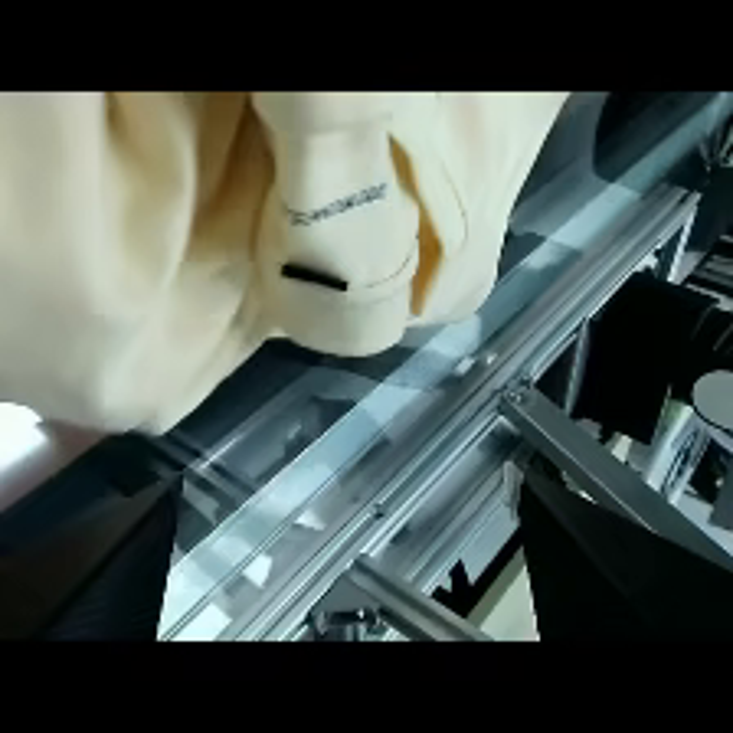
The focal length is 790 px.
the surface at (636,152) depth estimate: 0.61 metres
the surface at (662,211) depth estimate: 0.73 metres
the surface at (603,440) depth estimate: 0.74 metres
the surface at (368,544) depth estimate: 0.47 metres
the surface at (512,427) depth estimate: 0.58 metres
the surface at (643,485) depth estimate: 0.49 metres
